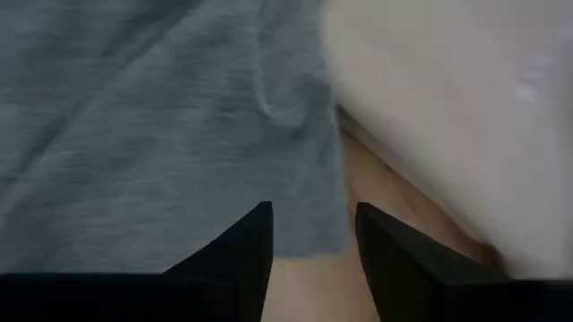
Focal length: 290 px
end effector move to the grey cloth at pixel (167, 120) (L/R, U/D, F/B) - Left by 7.3 centimeters / up by 2.4 centimeters / forward by 5.2 centimeters.
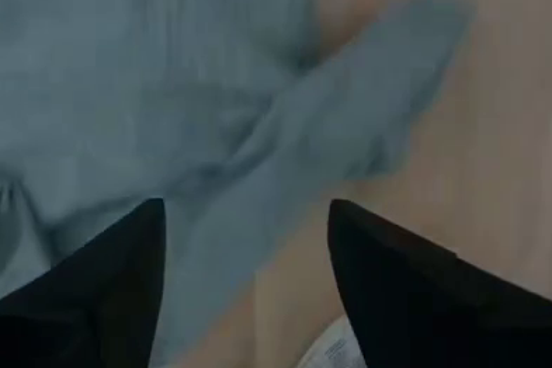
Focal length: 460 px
end effector move to the grey cloth at pixel (37, 44) (L/R, U/D, F/B) - Left by 9.3 centimeters / up by 2.7 centimeters / forward by 12.0 centimeters.
